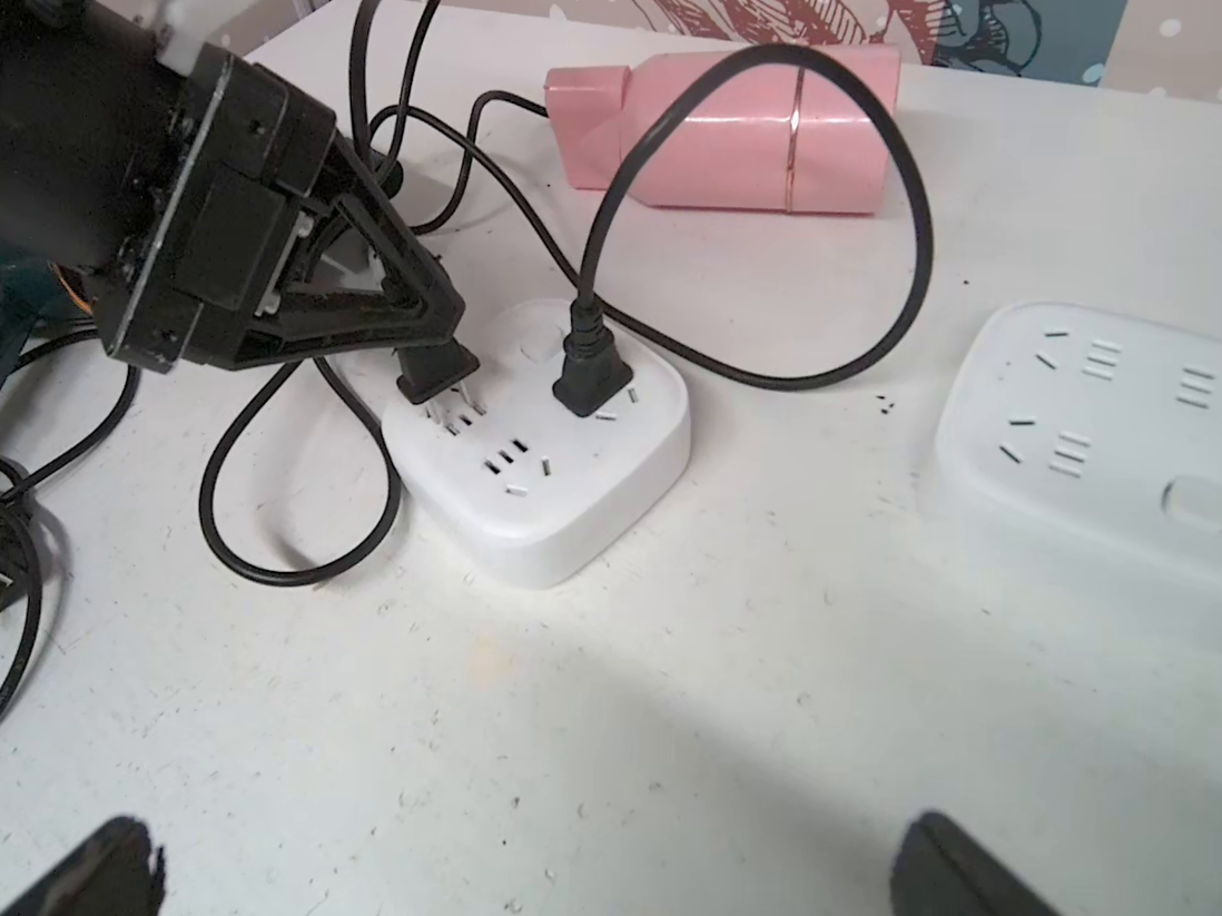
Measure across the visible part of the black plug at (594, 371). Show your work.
True size ≈ 3.2 cm
Edge pixels: (584, 416), (605, 324)
Apparent size = √((605 − 584)² + (416 − 324)²) = 94 px
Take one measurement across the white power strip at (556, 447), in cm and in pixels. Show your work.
True size ≈ 9.4 cm
Edge pixels: (474, 345), (623, 531)
Apparent size = √((623 − 474)² + (531 − 345)²) = 238 px
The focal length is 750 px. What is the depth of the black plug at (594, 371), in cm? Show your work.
Depth = focal length × true size / apparent size = 750 × 3.2 / 94 = 25.5 cm
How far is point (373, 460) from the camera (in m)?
0.32
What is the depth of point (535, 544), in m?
0.24
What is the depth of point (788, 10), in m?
0.49
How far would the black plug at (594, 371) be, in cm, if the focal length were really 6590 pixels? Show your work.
Depth = focal length × true size / apparent size = 6590 × 3.2 / 94 = 224.3 cm
